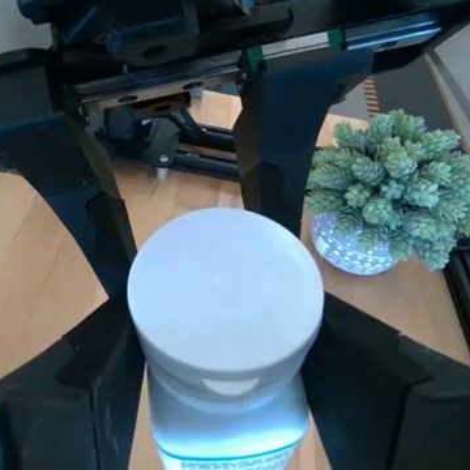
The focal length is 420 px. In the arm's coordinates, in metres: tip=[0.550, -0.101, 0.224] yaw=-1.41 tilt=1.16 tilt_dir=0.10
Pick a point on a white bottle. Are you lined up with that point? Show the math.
White bottle: pixel (223, 287)
Where the gripper would land if lowered straight down: (218, 308)
Gap right in the image ≈ -0.004 m
Gap up in the image ≈ -0.013 m, after correcting for the viewing angle (in raw pixels, the point is above the landing spot)
Image right, in the arm's axes = (cos(yaw), sin(yaw)) = (cos(-1.41), sin(-1.41)) = (0.160, -0.987)
Image up, in the arm's axes = (-sin(yaw), cos(yaw)) = (0.987, 0.160)
Move = gap right · image right + gap up · image up = -0.004 · (0.160, -0.987) + (-0.013) · (0.987, 0.160) = (-0.013, 0.002) m
Target = tip + move = (0.550, -0.101) + (-0.013, 0.002) = (0.537, -0.099) m
Distance to move = √((-0.013)² + 0.002²) = 0.013 m
Lined up (within 0.02 m)? 0.013 < 0.02, so yes
